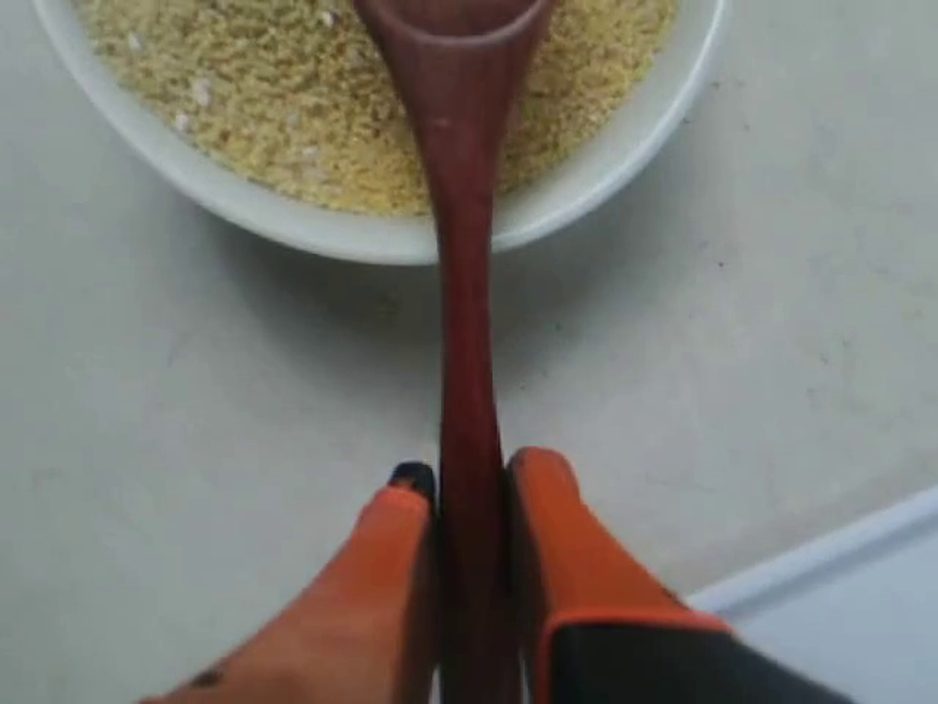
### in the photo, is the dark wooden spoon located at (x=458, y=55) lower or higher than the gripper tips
Higher.

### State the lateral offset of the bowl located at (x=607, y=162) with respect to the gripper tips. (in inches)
1.0 inches right.

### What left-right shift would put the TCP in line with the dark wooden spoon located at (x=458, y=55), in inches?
0.1 inches left.

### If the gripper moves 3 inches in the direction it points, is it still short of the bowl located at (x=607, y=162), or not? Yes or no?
No.

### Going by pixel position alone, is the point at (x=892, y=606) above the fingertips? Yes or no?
No.

